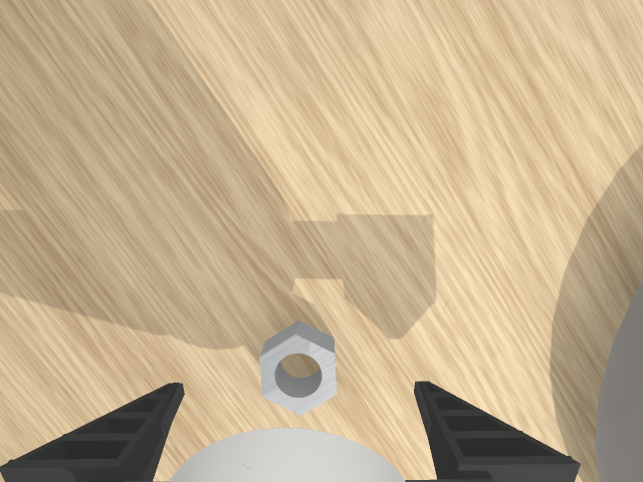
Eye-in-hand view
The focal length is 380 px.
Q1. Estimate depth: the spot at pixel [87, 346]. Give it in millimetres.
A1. 178 mm.

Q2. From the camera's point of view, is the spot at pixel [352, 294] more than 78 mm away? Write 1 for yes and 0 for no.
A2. 1

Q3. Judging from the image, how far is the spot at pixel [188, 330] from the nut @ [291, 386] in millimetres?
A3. 55 mm.

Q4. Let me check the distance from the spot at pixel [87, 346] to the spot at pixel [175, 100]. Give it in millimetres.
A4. 121 mm.

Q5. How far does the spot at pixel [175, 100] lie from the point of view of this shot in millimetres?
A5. 161 mm.

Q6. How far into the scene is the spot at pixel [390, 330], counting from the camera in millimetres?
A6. 174 mm.

